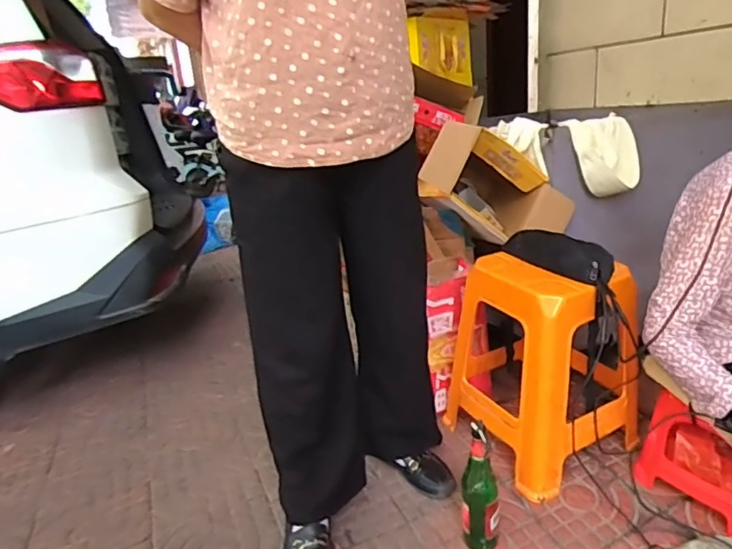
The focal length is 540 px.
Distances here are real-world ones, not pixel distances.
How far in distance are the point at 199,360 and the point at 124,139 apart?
40.80 inches

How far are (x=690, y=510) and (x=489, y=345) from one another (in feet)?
1.88

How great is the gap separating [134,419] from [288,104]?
4.159ft

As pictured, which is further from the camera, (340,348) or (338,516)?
(338,516)

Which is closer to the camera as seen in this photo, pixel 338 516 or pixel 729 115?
pixel 338 516

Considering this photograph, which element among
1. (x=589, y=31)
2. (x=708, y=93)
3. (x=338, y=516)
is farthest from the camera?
(x=589, y=31)

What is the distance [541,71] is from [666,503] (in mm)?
1827

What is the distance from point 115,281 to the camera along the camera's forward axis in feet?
5.60

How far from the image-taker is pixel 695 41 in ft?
5.47

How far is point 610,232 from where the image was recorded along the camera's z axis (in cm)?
142.7

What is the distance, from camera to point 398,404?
45.28 inches

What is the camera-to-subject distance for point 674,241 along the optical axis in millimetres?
940

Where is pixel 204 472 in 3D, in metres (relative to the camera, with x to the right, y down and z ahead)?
(-0.395, 0.491, 1.368)

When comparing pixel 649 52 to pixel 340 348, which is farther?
pixel 649 52

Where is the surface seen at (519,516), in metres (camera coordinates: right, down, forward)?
(0.326, 0.513, 1.110)

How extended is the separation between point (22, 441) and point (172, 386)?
1.400 ft

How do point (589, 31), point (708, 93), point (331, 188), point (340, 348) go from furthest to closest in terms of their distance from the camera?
point (589, 31), point (708, 93), point (340, 348), point (331, 188)

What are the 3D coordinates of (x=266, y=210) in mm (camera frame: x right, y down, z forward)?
(-165, -107, 924)

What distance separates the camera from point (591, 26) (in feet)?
6.67

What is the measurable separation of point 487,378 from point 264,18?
1047 mm

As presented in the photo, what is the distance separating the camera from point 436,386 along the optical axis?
4.582 feet

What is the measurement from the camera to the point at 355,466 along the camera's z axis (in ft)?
3.66

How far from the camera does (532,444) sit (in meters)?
1.13
